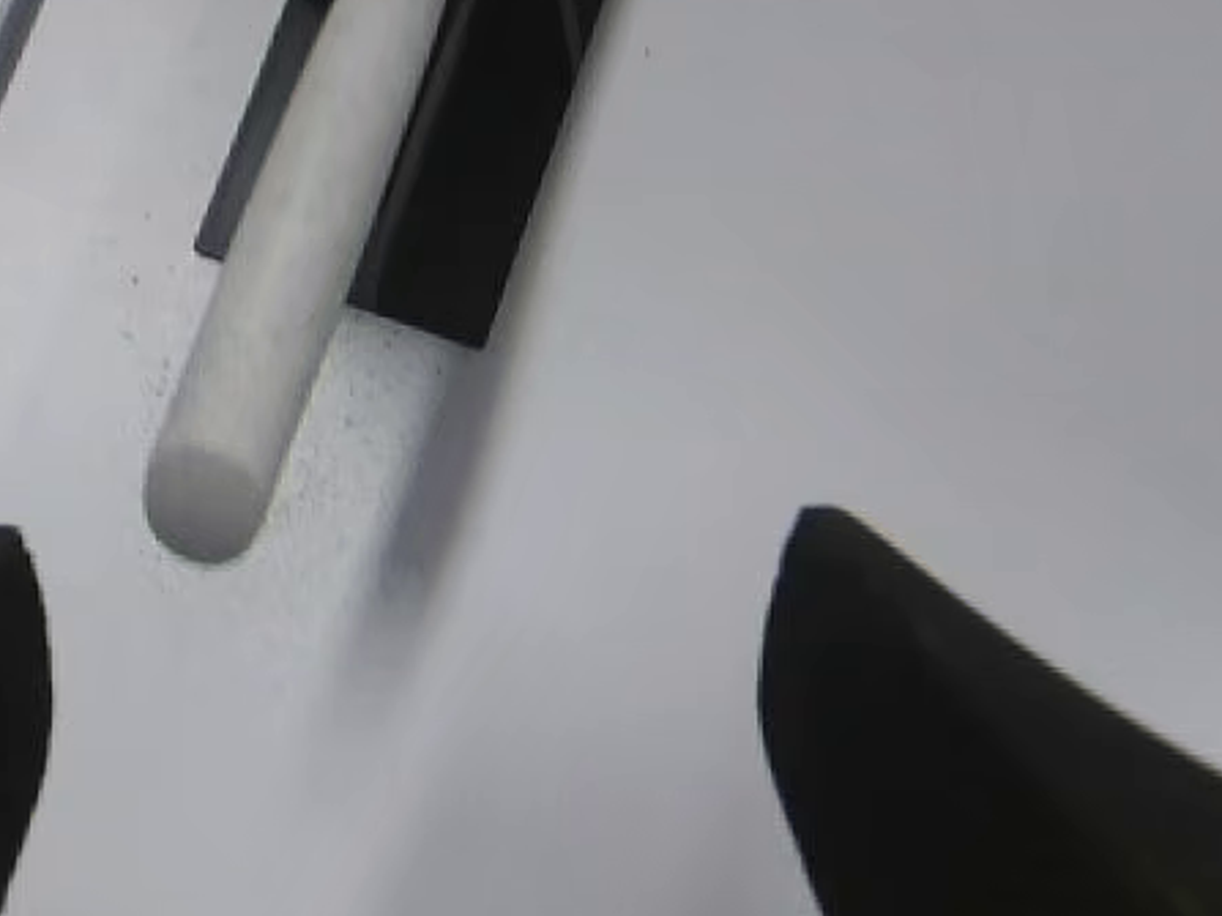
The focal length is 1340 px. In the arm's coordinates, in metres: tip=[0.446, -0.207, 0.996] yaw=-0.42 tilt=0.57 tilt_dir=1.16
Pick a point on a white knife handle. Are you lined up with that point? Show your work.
White knife handle: at (274, 313)
Where the gripper would land: (401, 567)
Offset right in the picture: about -0.019 m
Offset up in the picture: about 0.040 m
Picture right, in the arm's axes = (cos(yaw), sin(yaw)) = (cos(-0.42), sin(-0.42)) = (0.913, -0.408)
Picture up, in the arm's axes = (-sin(yaw), cos(yaw)) = (0.408, 0.913)
Move = offset right * picture right + offset up * picture up = -0.019 * (0.913, -0.408) + 0.040 * (0.408, 0.913) = (-0.001, 0.044) m
New position = tip + move = (0.446, -0.207) + (-0.001, 0.044) = (0.445, -0.163) m
Length of the move = sqrt((-0.001)^2 + 0.044^2) = 0.044 m
Lined up (within 0.02 m)? 0.044 >= 0.02, so no
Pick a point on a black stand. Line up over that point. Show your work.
Black stand: at (493, 135)
Where the gripper would land: (401, 567)
Offset right in the picture: about 0.024 m
Offset up in the picture: about 0.110 m
Picture right, in the arm's axes = (cos(yaw), sin(yaw)) = (cos(-0.42), sin(-0.42)) = (0.913, -0.408)
Picture up, in the arm's axes = (-sin(yaw), cos(yaw)) = (0.408, 0.913)
Move = offset right * picture right + offset up * picture up = 0.024 * (0.913, -0.408) + 0.110 * (0.408, 0.913) = (0.067, 0.091) m
New position = tip + move = (0.446, -0.207) + (0.067, 0.091) = (0.513, -0.116) m
Length of the move = sqrt(0.067^2 + 0.091^2) = 0.113 m
Already lined up (within 0.02 m)? 0.113 >= 0.02, so no
